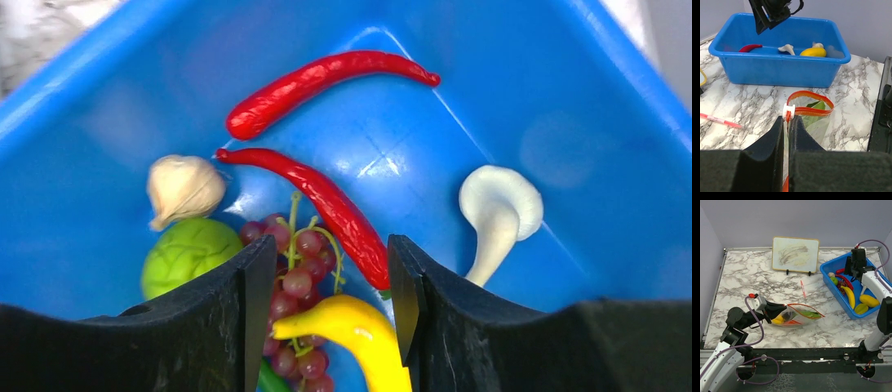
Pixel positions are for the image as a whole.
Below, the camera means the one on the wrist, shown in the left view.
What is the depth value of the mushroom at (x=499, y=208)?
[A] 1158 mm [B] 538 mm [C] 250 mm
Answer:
[C]
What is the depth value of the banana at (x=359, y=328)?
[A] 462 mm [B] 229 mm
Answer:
[B]
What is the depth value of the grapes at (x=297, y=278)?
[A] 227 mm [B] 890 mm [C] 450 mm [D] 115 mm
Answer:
[A]
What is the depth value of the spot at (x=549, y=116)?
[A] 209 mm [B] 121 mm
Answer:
[A]
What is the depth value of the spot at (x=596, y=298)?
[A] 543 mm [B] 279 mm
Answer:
[B]
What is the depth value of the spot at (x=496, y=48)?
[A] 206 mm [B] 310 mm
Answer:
[A]
